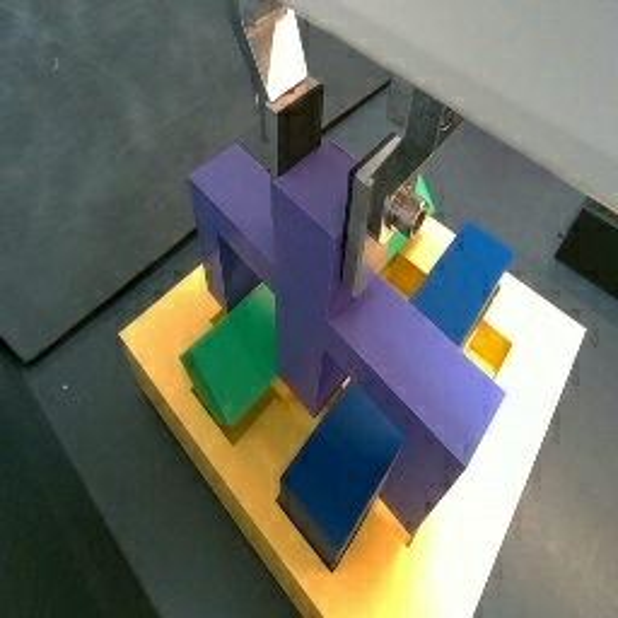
[request] Give me the depth of the yellow board at x=170, y=363. I need it in centimeters. Format: JSON
[reply] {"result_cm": 23.8}
[request] Could you estimate how far the green block at x=235, y=363 is from the camera in centimeters? Format: JSON
[reply] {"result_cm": 20.8}
[request] If I'm looking through this camera, how far away is the blue block at x=351, y=459 in centimeters? Format: JSON
[reply] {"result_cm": 18.3}
[request] Determine whether the spot at pixel x=276, y=597 or the spot at pixel x=334, y=179 is closer to the camera. Format: JSON
[reply] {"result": "spot at pixel x=334, y=179"}
[request] camera to the spot at pixel x=329, y=421 distance pls
I need it in centimeters. Format: JSON
[reply] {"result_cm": 19.2}
[request] Please report the distance between the lens and the spot at pixel x=602, y=563. I need it in centimeters. Format: JSON
[reply] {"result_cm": 24.3}
